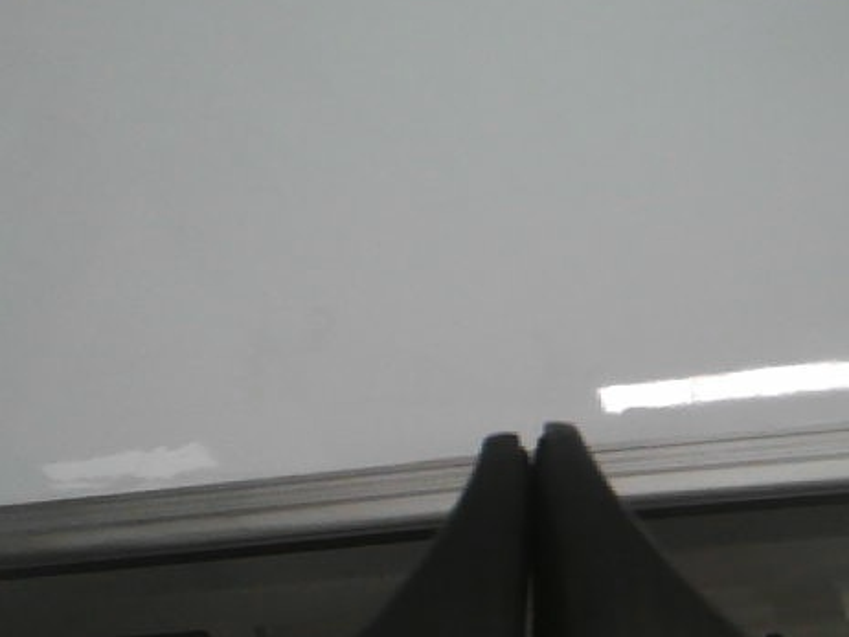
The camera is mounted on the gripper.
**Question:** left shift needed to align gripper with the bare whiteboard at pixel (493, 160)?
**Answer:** yes

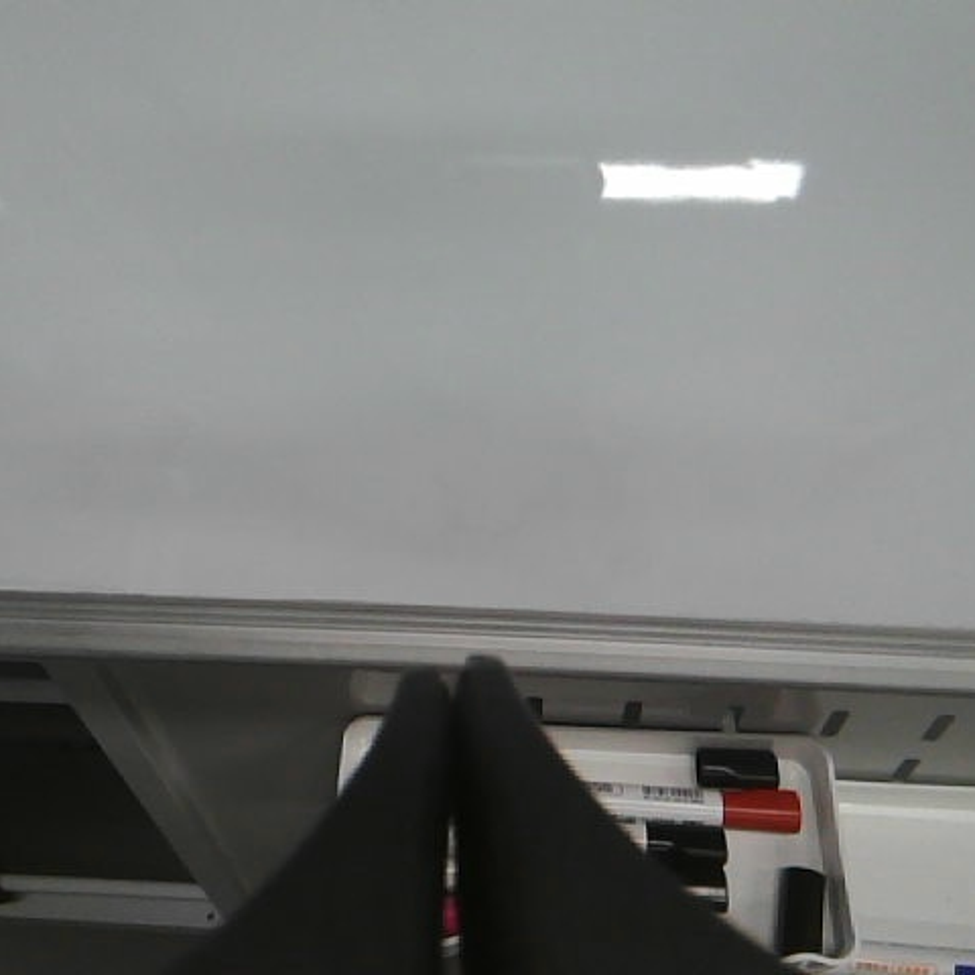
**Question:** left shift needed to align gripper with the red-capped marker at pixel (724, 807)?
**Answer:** no

